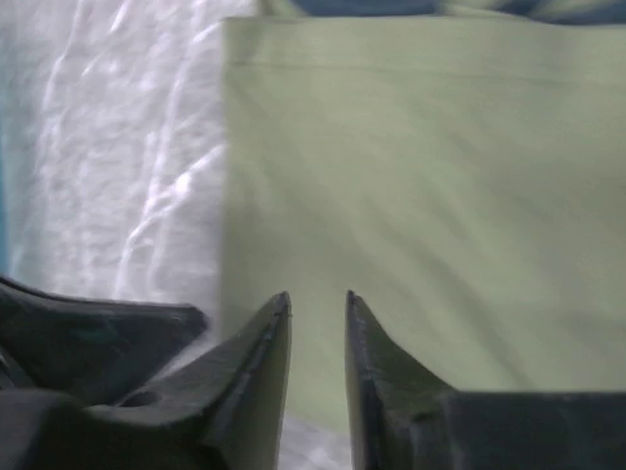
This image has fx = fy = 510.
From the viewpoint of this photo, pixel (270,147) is 303 mm away.
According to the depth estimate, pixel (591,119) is 211 mm from the camera.
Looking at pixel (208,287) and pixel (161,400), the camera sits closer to pixel (161,400).
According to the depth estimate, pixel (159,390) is 80 mm from the camera.
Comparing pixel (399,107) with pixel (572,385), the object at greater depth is pixel (399,107).
